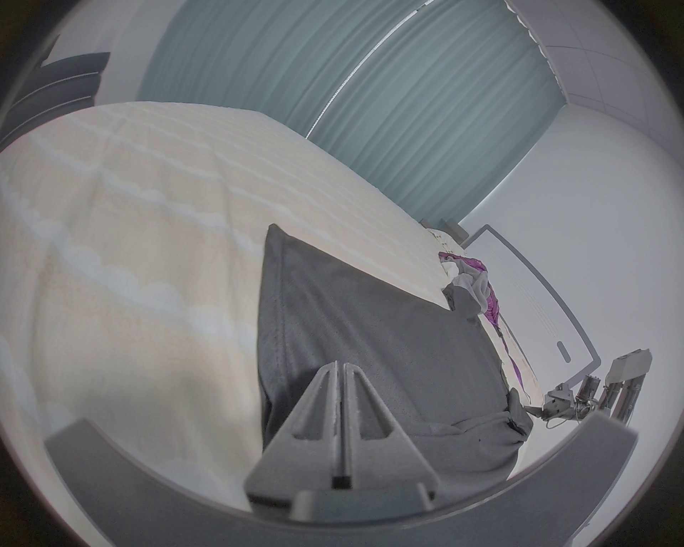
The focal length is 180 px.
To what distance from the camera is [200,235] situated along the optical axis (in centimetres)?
11.4

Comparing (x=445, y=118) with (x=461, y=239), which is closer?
(x=445, y=118)

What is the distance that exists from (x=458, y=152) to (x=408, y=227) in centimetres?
125.4

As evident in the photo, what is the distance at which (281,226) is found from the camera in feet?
0.619

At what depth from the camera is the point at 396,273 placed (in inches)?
12.16

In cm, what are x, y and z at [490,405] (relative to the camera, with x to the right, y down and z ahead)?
(21.4, 19.0, 18.4)

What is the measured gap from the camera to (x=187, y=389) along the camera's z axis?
0.058 m

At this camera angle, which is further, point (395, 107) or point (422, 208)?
point (422, 208)

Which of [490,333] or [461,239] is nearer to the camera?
[490,333]

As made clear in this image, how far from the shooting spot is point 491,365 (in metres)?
0.292

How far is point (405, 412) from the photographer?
0.111m

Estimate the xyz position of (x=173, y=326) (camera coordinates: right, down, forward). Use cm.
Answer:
(-8.3, 2.6, 7.0)

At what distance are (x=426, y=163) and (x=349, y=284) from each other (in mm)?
1718

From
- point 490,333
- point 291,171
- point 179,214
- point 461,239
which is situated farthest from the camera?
point 461,239

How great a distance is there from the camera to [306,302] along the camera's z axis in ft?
0.451

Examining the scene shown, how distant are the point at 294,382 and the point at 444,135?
6.182ft

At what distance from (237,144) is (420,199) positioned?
5.680 ft

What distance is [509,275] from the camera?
1150 millimetres

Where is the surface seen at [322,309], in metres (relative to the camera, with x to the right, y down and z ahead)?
(-0.015, 0.028, 0.143)

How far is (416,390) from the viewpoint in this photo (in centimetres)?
13.5

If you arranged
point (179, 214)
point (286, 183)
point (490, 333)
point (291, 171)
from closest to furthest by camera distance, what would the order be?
1. point (179, 214)
2. point (286, 183)
3. point (291, 171)
4. point (490, 333)

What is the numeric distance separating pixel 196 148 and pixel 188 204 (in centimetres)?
15.4

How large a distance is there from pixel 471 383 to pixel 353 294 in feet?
0.681
